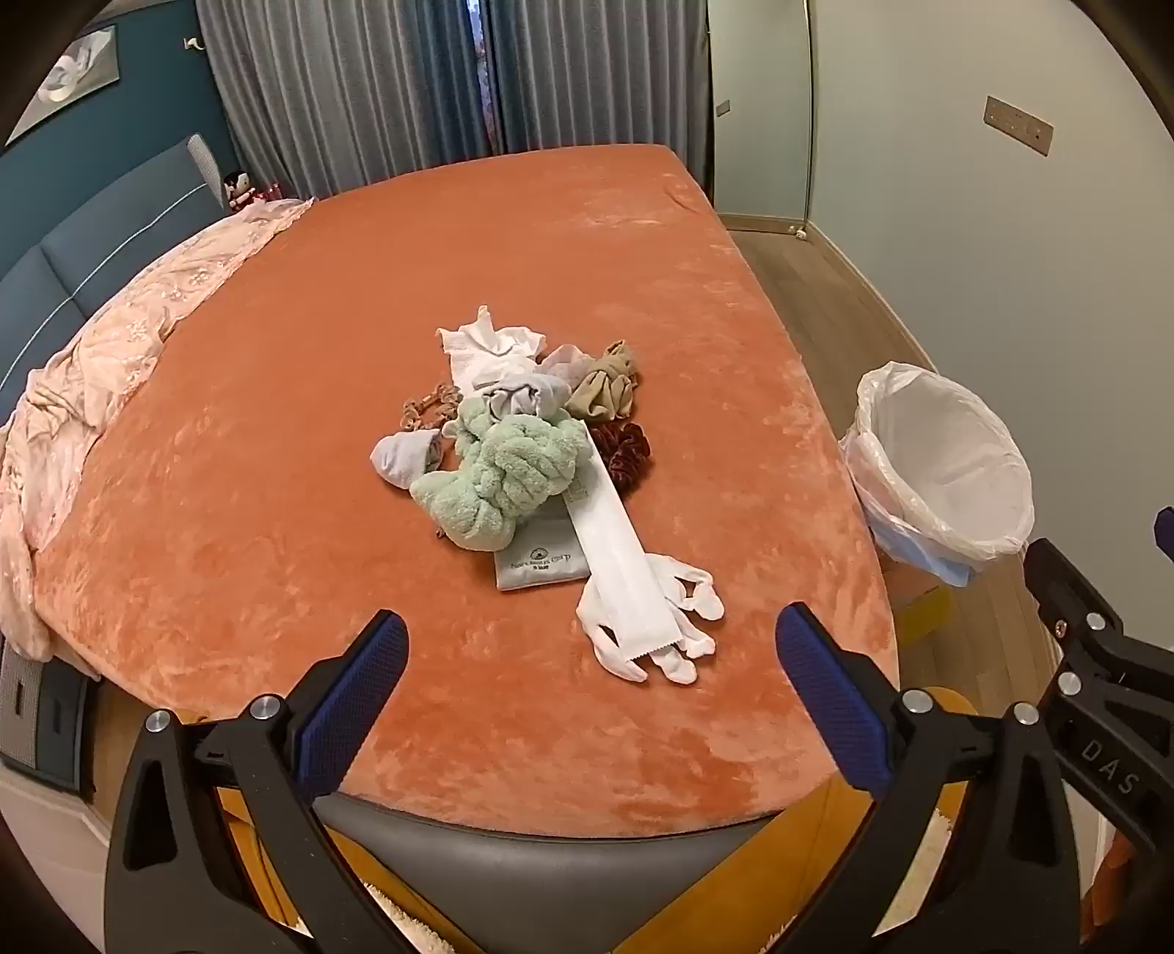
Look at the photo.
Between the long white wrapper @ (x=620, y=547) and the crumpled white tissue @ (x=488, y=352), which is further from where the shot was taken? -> The crumpled white tissue.
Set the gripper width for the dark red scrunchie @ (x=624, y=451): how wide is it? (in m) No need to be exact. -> About 0.04 m.
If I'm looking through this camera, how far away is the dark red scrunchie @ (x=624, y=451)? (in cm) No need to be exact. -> About 40 cm.
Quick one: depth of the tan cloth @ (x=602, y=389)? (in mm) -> About 440 mm.
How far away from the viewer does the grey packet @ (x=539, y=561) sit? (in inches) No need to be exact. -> About 14 in.
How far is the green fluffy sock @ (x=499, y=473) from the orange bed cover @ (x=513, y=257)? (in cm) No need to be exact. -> About 55 cm.
